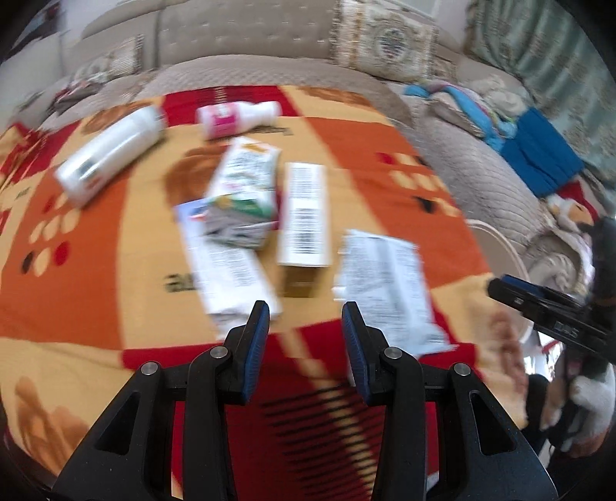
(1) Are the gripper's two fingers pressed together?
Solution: No, they're apart
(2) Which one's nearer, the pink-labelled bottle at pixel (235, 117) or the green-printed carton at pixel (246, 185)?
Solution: The green-printed carton
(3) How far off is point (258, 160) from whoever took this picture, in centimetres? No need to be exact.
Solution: Approximately 20 cm
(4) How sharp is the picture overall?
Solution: Somewhat blurry, especially the packages
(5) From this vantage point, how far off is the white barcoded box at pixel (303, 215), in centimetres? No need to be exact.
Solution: Approximately 16 cm
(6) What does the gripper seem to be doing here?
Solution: Picking up or sorting packaged items
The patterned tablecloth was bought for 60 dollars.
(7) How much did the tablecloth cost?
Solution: The tablecloth cost 60 dollars.
